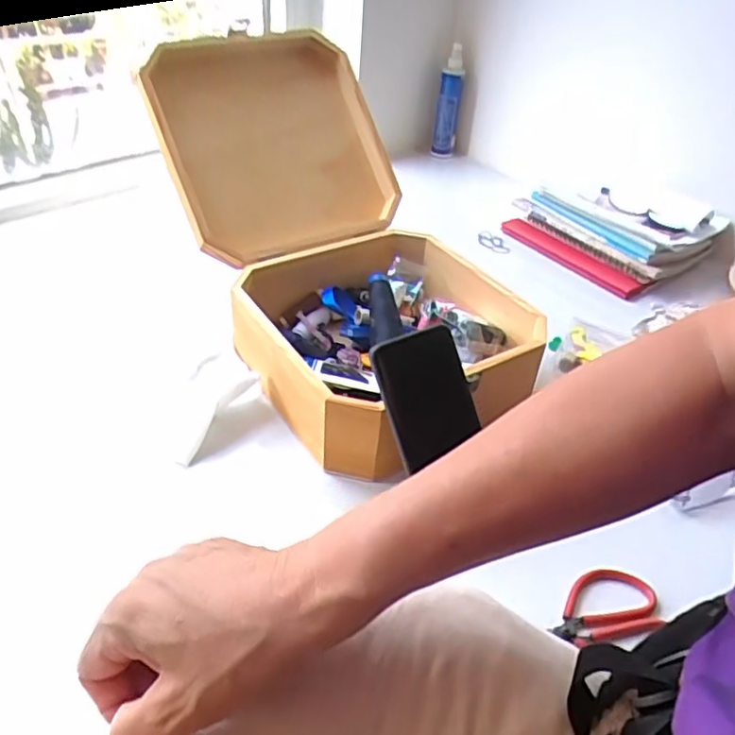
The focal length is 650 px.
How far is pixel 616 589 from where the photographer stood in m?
0.489

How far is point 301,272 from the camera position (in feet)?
2.316

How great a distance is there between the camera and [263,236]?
2.611ft

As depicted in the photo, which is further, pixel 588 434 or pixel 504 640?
pixel 504 640

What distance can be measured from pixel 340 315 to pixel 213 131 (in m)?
0.246

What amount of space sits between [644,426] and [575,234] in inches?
26.68

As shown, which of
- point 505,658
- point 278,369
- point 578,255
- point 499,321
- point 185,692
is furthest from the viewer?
point 578,255

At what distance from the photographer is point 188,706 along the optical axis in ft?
0.856

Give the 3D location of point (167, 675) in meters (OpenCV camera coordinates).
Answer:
(-0.083, 0.127, 0.268)

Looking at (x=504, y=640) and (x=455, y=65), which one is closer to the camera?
(x=504, y=640)

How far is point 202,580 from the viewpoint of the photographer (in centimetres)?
28.5

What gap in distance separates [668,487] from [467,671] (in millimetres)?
134

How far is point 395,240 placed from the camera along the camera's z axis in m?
0.731

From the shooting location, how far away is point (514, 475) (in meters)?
0.282

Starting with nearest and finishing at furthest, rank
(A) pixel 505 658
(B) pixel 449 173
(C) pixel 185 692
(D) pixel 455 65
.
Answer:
(C) pixel 185 692 < (A) pixel 505 658 < (D) pixel 455 65 < (B) pixel 449 173

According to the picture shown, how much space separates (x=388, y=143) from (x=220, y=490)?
893 millimetres

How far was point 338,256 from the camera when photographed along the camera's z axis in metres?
0.716

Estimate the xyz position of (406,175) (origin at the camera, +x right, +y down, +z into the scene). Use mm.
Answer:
(73, -358, 1204)

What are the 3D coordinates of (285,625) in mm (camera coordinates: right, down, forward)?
(-33, 105, 264)

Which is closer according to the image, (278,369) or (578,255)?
(278,369)

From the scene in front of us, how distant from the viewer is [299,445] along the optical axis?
0.578m

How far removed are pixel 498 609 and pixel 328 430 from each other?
0.213 meters

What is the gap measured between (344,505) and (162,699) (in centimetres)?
29.2
